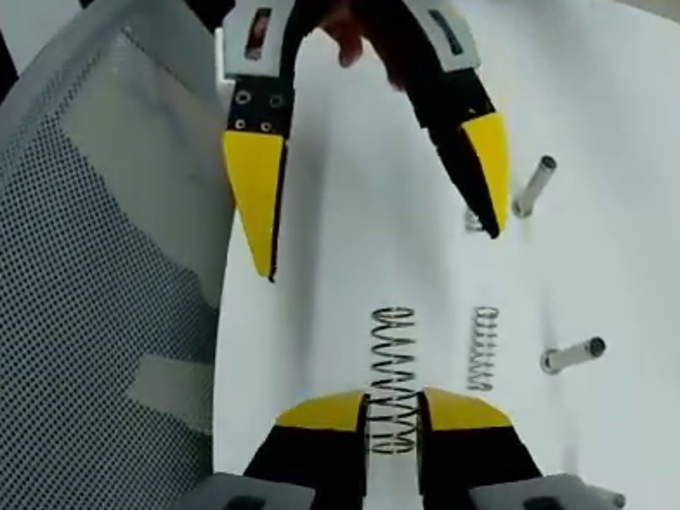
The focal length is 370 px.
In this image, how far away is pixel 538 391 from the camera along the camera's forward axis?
7.63 inches

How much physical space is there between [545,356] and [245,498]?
0.21 metres

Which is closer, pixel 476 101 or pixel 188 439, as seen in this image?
pixel 476 101

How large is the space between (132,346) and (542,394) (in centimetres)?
26.5

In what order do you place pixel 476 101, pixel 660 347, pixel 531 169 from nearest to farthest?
pixel 476 101 < pixel 660 347 < pixel 531 169

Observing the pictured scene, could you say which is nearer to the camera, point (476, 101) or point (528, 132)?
point (476, 101)

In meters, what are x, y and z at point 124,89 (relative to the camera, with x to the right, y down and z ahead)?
(-0.157, -0.113, 0.209)

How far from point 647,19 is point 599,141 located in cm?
40.3

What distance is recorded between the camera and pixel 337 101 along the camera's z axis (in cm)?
30.6

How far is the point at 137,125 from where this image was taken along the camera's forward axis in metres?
0.22

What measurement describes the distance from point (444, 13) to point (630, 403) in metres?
0.26

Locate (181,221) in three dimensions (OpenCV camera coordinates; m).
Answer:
(-0.120, -0.024, 0.257)

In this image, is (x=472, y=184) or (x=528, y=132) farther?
(x=528, y=132)

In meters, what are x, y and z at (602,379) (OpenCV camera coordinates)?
(0.170, 0.086, 0.188)

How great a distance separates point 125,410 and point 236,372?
0.288ft

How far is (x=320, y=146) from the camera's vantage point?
11.26 inches

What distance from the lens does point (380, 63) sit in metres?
0.32

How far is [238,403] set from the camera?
21.4 centimetres

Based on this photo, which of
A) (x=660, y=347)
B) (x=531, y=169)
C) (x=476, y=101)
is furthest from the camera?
(x=531, y=169)

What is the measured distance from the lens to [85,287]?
19.1 centimetres

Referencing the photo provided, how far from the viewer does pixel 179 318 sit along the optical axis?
0.815 ft

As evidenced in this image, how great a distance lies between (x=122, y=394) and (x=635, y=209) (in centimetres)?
41.5

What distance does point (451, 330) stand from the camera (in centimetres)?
21.8
